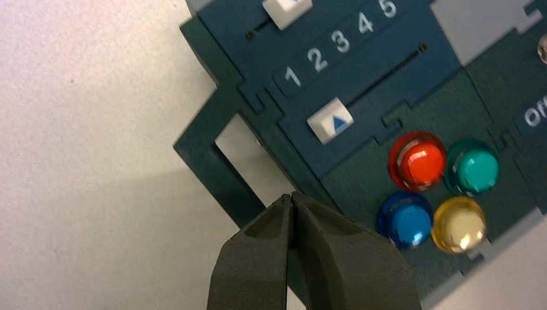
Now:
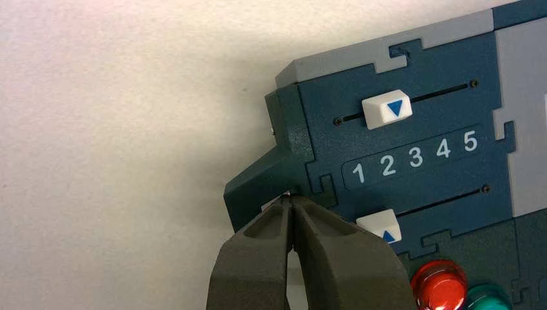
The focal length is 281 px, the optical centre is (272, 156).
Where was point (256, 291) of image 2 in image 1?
on the gripper
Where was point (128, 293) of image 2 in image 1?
out of view
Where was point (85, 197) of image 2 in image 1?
out of view
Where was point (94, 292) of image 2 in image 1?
out of view
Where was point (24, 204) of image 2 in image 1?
out of view
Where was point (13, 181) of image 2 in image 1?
out of view
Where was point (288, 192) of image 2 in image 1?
moved
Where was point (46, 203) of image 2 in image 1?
out of view
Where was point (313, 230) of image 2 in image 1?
on the gripper
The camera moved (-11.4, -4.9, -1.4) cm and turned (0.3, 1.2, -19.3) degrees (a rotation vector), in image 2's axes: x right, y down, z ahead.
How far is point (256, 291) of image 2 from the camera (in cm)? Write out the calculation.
In image 1: it moves with the camera, so can't triangulate
Depth by eye ≈ 6.9 cm
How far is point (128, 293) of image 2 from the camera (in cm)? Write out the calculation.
In image 1: out of view, so can't triangulate
Depth by eye ≈ 21.7 cm
